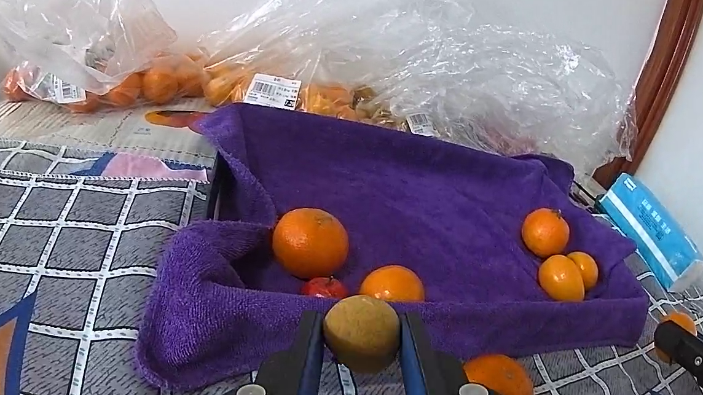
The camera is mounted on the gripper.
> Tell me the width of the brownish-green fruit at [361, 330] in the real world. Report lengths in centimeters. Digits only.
2
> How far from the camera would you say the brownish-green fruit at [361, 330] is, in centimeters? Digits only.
11
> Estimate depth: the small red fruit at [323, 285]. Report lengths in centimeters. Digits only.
17
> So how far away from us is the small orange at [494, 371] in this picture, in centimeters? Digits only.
16
